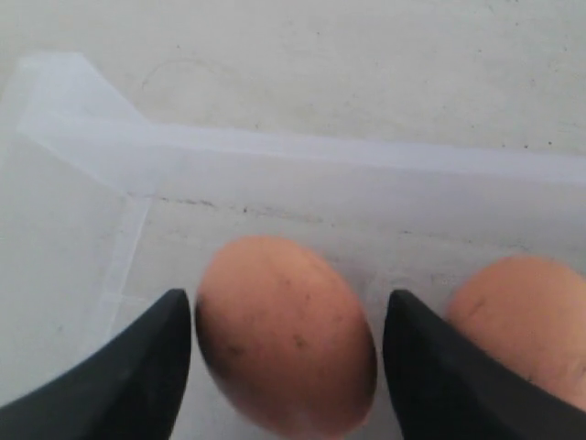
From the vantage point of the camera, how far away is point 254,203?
0.532 feet

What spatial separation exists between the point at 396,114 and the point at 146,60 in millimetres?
117

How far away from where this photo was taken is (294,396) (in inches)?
3.84

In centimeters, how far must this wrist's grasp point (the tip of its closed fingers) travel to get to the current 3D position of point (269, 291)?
2.2

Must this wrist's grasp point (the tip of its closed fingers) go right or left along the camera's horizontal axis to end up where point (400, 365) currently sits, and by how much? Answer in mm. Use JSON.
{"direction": "right", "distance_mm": 26}

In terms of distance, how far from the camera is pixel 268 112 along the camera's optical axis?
184mm

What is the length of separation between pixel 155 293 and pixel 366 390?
0.307ft

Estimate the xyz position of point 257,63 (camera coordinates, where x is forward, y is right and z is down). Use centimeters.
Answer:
(19.3, -1.4, -5.8)

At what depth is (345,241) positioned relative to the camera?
15.7 cm

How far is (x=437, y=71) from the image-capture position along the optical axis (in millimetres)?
172

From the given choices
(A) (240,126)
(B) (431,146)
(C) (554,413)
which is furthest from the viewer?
(A) (240,126)

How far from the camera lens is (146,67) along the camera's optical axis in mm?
207

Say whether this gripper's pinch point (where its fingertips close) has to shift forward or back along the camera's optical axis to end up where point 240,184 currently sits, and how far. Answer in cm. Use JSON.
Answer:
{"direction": "forward", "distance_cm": 1.9}

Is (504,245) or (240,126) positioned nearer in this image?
(504,245)

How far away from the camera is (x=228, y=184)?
5.60 inches

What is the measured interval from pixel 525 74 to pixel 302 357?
131 millimetres

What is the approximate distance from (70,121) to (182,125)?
0.07 meters

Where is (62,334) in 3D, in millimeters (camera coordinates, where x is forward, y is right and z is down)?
(162, -81, 47)

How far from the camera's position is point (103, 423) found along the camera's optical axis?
0.214ft

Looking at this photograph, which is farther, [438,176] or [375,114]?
[375,114]

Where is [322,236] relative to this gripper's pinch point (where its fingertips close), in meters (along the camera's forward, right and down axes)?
(0.039, 0.012, -0.019)

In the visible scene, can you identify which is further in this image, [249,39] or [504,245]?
[249,39]

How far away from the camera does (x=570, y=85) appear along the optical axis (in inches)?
6.22

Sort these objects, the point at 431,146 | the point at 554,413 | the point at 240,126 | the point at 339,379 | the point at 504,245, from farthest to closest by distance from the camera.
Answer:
the point at 240,126 → the point at 431,146 → the point at 504,245 → the point at 339,379 → the point at 554,413

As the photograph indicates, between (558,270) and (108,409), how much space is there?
100 mm

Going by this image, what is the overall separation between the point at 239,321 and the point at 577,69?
146mm

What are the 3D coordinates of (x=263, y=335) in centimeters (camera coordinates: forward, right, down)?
(9.9, -0.6, 2.9)
